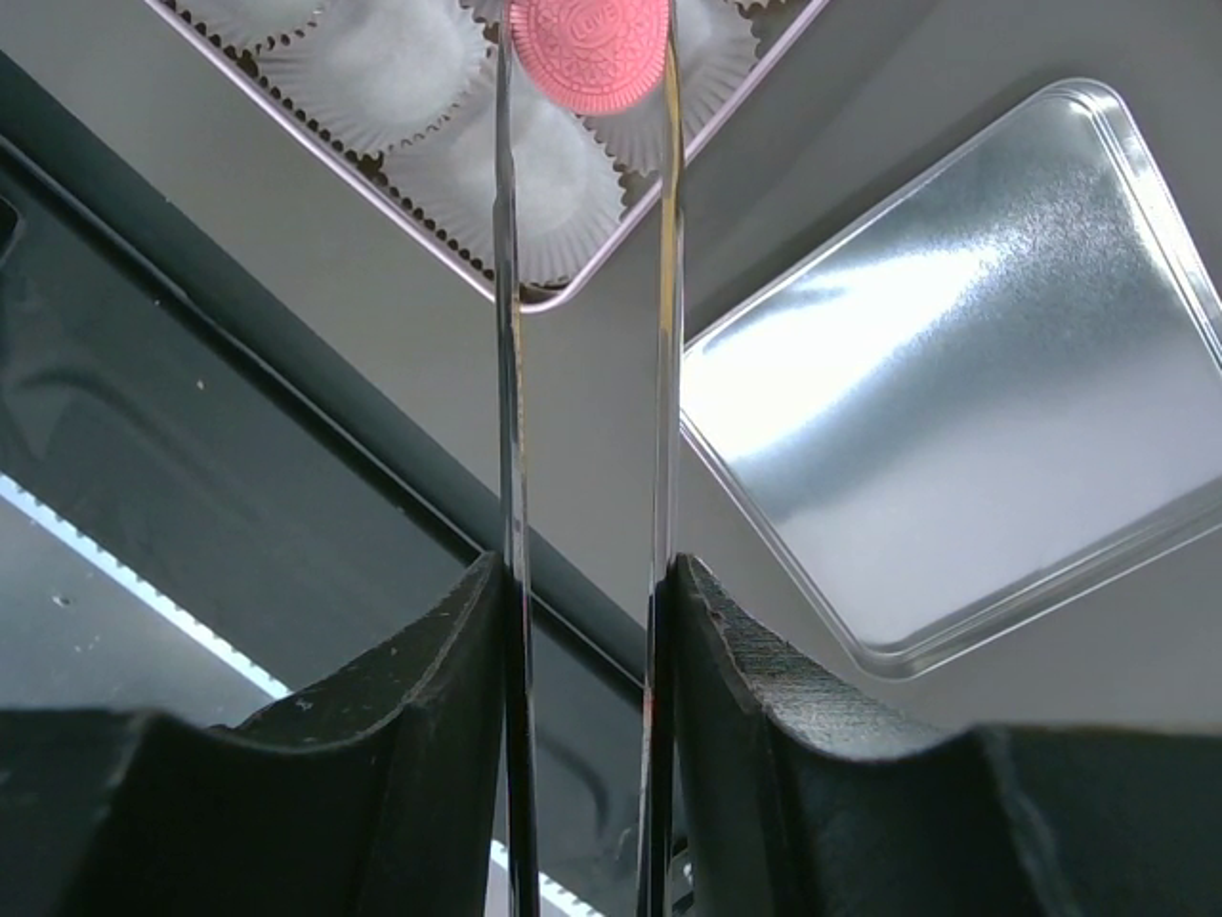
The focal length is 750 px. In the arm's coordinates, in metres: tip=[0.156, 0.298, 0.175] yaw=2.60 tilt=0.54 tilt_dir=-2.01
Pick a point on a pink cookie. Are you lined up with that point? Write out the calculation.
Pink cookie: at (589, 48)
Where the gripper would land: (620, 381)
Error right in the image ≈ -0.008 m
Error up in the image ≈ 0.106 m
Image right, in the arm's axes = (cos(yaw), sin(yaw)) = (cos(2.60), sin(2.60)) = (-0.857, 0.516)
Image up, in the arm's axes = (-sin(yaw), cos(yaw)) = (-0.516, -0.857)
Move = error right * image right + error up * image up = -0.008 * (-0.857, 0.516) + 0.106 * (-0.516, -0.857) = (-0.048, -0.095) m
Target = tip + move = (0.156, 0.298) + (-0.048, -0.095) = (0.108, 0.203) m
Length of the move = sqrt((-0.048)^2 + (-0.095)^2) = 0.106 m
Lined up (within 0.02 m)? 0.106 >= 0.02, so no
